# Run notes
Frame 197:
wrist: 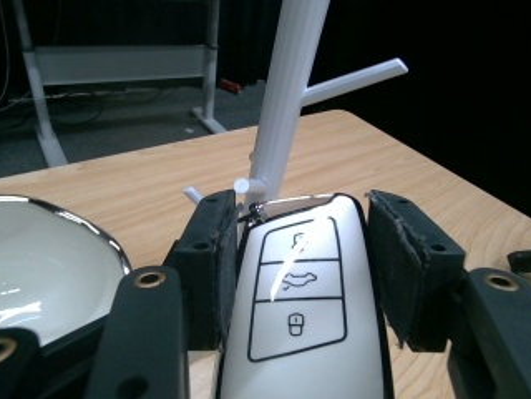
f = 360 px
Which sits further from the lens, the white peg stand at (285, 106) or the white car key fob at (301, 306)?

white peg stand

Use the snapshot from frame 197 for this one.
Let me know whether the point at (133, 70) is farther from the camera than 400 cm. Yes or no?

no

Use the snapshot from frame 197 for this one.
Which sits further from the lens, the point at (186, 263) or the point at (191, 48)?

point at (191, 48)

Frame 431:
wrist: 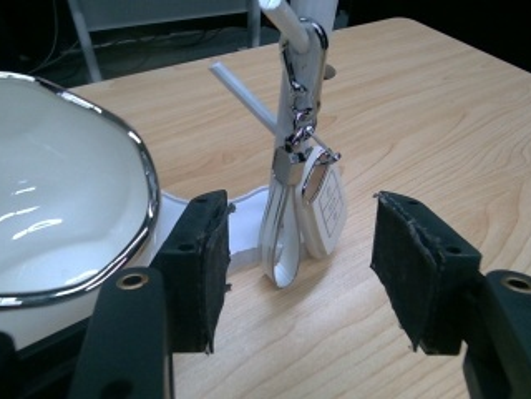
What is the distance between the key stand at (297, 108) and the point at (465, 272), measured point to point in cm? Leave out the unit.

12.1

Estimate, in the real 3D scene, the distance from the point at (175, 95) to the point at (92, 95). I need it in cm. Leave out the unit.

8.2

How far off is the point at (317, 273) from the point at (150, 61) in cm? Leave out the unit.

180.7

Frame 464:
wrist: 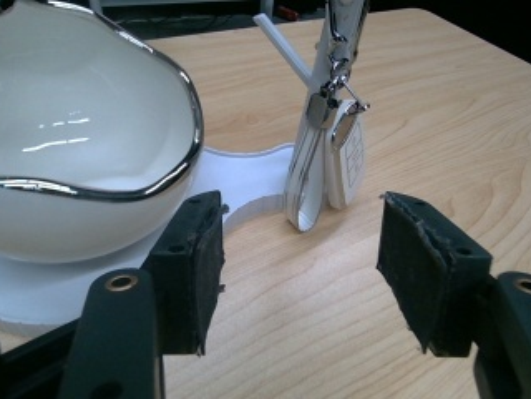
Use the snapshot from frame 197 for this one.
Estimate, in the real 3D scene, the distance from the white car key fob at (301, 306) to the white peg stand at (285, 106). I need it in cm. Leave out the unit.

11.4

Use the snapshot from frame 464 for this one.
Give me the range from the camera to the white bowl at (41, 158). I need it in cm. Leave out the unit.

20.8

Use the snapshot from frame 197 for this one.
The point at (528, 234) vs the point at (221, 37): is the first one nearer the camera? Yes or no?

yes

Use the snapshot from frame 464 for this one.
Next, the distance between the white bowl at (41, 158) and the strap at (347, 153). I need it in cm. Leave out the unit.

18.1

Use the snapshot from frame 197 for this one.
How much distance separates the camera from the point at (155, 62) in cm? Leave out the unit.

157.6

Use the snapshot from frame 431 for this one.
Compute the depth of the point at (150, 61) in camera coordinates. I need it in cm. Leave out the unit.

177.4

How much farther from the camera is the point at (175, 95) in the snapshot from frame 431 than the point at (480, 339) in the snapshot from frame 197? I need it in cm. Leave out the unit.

31.1

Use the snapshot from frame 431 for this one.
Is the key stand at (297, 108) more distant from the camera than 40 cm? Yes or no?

no

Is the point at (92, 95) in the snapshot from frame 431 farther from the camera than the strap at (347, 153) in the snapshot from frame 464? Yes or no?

yes

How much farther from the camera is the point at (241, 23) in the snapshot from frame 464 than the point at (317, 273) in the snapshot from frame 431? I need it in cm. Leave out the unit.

175.1

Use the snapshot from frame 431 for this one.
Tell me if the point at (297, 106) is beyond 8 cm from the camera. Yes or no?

yes

